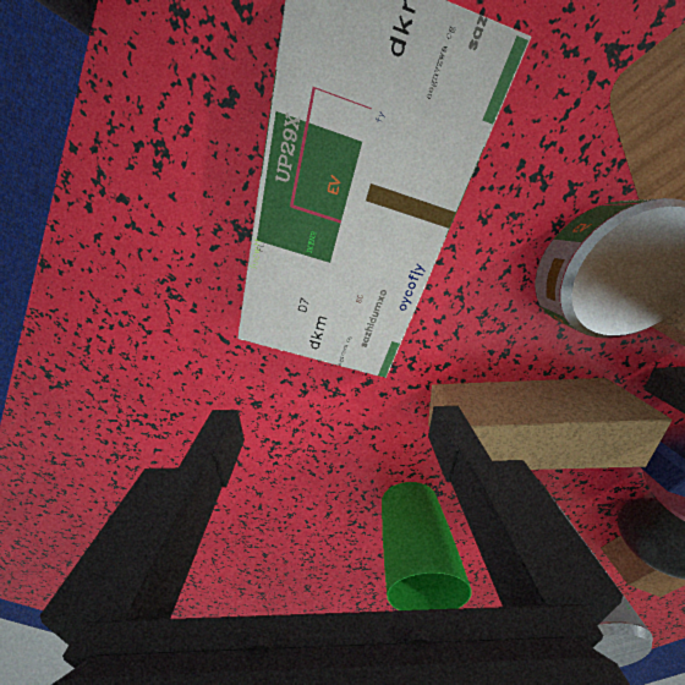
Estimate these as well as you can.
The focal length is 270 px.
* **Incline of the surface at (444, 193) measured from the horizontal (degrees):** 0 deg
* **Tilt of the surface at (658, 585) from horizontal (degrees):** 0 deg
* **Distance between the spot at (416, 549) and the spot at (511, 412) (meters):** 0.143 m
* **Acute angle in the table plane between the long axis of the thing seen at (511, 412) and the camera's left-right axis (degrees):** 4 deg
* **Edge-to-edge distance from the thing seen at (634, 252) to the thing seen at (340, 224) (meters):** 0.076 m
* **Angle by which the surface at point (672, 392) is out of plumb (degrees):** 0 deg
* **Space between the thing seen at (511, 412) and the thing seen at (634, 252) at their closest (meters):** 0.053 m
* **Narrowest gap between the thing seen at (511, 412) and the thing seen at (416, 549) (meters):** 0.077 m
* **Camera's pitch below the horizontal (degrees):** 65 deg
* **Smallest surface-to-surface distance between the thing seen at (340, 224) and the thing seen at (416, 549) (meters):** 0.149 m
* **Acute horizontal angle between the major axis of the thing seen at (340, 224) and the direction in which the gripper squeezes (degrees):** 74 deg
